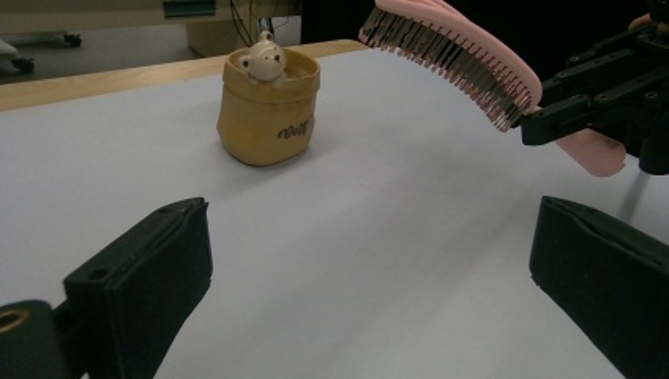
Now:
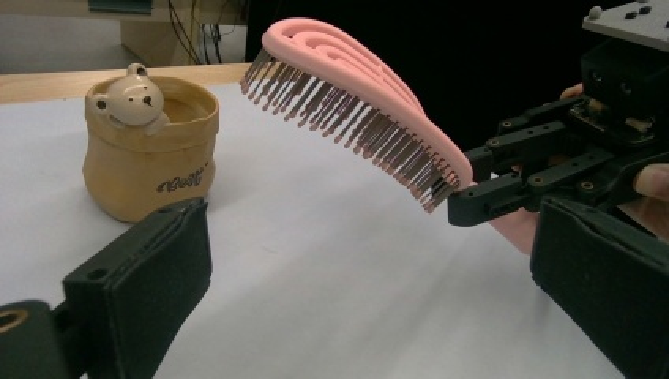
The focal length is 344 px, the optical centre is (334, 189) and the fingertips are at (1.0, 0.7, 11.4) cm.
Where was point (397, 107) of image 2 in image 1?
[486, 40]
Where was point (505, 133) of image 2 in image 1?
[573, 66]
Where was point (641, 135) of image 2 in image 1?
out of view
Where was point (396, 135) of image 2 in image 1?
[483, 66]
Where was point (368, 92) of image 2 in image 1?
[463, 27]
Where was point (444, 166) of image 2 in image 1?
[521, 89]
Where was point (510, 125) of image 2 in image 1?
[578, 59]
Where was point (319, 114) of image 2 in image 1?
[424, 50]
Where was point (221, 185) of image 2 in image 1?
[318, 138]
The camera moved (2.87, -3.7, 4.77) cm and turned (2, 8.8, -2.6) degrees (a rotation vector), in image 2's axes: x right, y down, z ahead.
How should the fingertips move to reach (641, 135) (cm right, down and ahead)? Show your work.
Match in image 1: out of view, so can't triangulate
Depth by eye ≈ 18.3 cm
Right of the camera ≈ 16.5 cm
Down from the camera ≈ -3.0 cm
Offset = (right, down, depth) − fingertips = (16.5, -3.0, 18.3) − (1.0, 0.7, 11.4) = (15.5, -3.7, 6.9) cm
If I closed now, would that point be between the fingertips? no
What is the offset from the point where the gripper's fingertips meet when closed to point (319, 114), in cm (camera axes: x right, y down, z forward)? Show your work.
Match in image 1: (424, 50)
Lens distortion: small
Without the rotation = (424, 50) rotated by (-2, -8.8, 2.6) degrees = (374, 70)
Disparity in x = 374 − 319 = 55 px
Pixels from centre = 374 − 334 = 40 px
Depth = (focal length × move right − pixels from centre × move ahead) ÷ disparity = (344 × 2.87 − 40 × 4.77) ÷ 55 = (987.28 − 190.8) ÷ 55 = 796.48 ÷ 55 = 14.5 cm
Right of the camera = (x − centre x) × depth ÷ focal length = (319 − 334) × 14.5 ÷ 344 = -0.6 cm
Down from the camera = (y − centre y) × depth ÷ focal length = (114 − 189) × 14.5 ÷ 344 = -3.2 cm
Offset = (right, down, depth) − fingertips = (-0.6, -3.2, 14.5) − (1.0, 0.7, 11.4) = (-1.6, -3.9, 3.1) cm
If I closed now, would that point be between the fingertips? no
